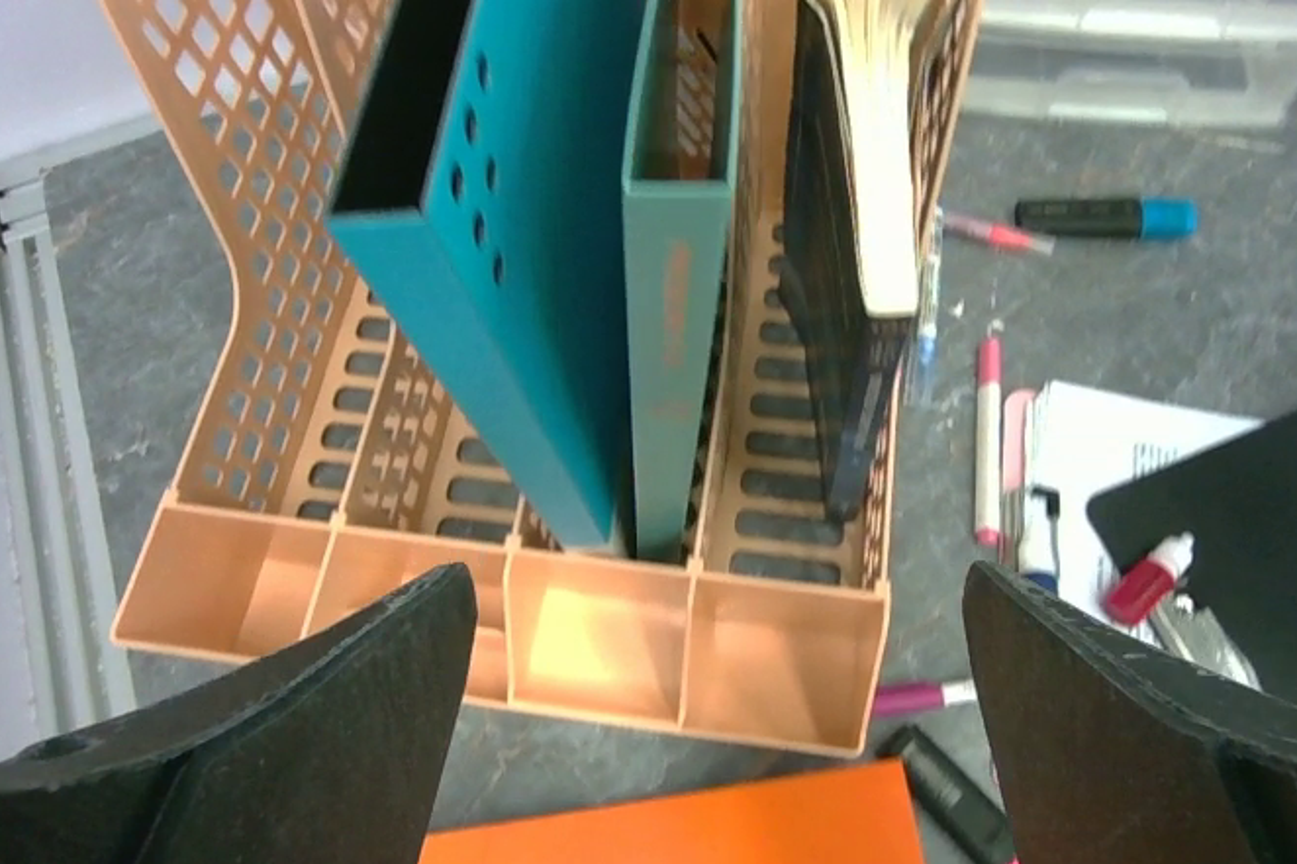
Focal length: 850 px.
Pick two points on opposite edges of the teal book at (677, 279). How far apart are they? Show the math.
Actual size: about 2.0 cm
Edge pixels: (627, 276), (719, 282)
Apparent size = sqrt((719 - 627)^2 + (282 - 276)^2) = 92 px
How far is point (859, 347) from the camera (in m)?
0.28
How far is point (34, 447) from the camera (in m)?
0.51
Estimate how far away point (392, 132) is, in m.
0.18
